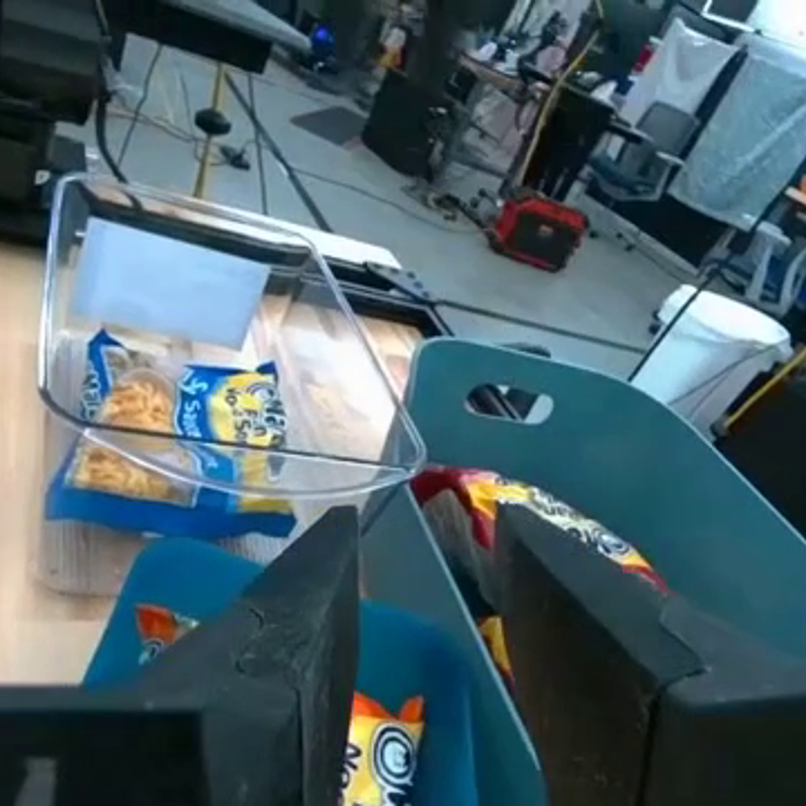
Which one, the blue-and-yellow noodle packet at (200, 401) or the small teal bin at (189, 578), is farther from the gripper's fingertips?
The blue-and-yellow noodle packet.
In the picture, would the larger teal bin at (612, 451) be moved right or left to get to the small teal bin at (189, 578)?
Left.
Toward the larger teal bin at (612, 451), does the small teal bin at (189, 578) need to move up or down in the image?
Up.
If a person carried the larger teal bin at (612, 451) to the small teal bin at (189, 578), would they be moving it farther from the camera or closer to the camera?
Closer.
